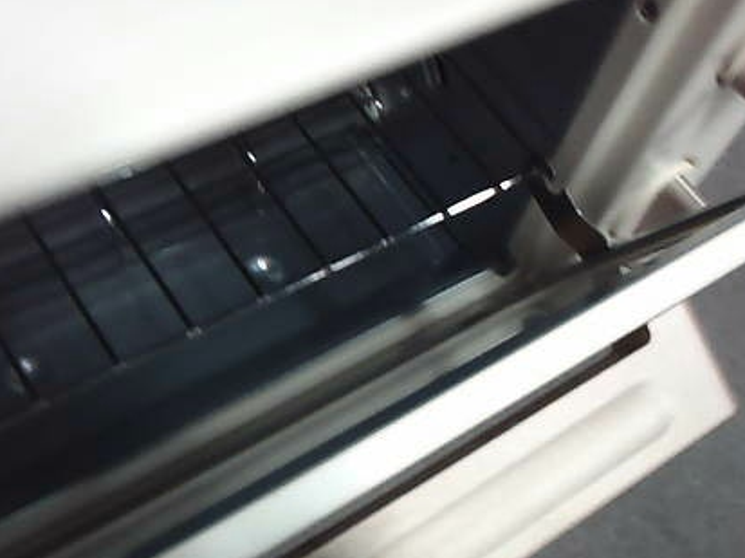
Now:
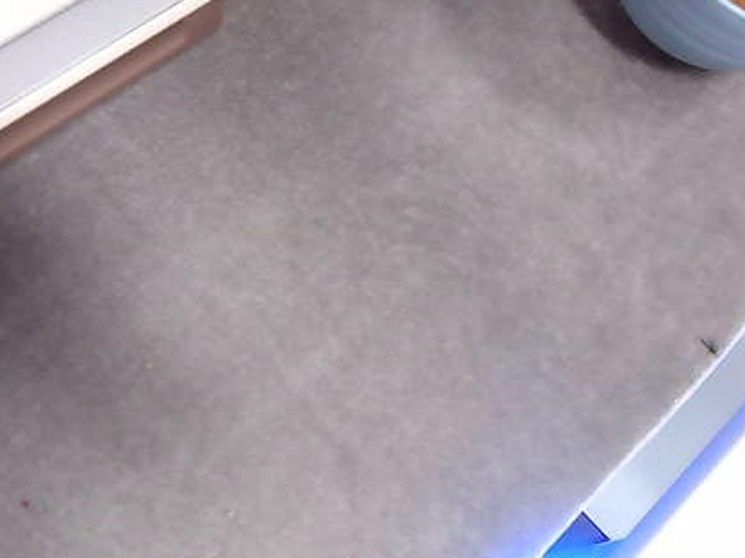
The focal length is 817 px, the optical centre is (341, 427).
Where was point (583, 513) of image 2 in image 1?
out of view
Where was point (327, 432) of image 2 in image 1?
out of view
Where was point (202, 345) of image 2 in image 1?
out of view
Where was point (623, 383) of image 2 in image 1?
out of view
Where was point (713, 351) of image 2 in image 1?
out of view
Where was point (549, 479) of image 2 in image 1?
out of view
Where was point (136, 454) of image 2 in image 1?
out of view
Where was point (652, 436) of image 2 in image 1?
out of view
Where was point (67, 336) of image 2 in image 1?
out of view
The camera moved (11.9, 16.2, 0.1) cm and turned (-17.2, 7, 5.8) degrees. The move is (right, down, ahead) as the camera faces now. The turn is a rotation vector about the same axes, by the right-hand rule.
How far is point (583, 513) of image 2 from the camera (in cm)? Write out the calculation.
Match in image 1: out of view, so can't triangulate
Depth ≈ 32.6 cm
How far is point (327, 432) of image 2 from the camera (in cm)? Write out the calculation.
Match in image 1: out of view, so can't triangulate
Depth ≈ 31.0 cm
